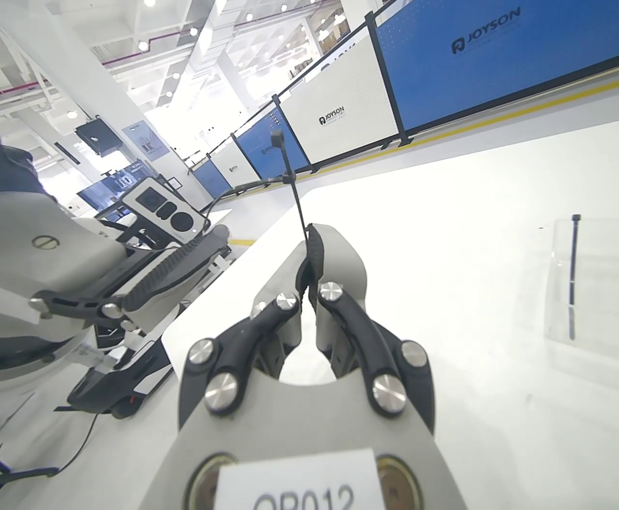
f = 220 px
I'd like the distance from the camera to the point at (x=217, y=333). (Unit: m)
Approx. 0.37 m
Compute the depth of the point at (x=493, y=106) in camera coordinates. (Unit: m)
Approx. 1.70 m
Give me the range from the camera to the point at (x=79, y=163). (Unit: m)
Approx. 3.24 m
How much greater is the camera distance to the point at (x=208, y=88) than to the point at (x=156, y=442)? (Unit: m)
Approx. 3.34 m
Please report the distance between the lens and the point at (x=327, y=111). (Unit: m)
Approx. 2.48 m
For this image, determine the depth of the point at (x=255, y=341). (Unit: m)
Approx. 0.07 m
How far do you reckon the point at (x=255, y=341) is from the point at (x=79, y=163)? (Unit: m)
Approx. 4.97 m
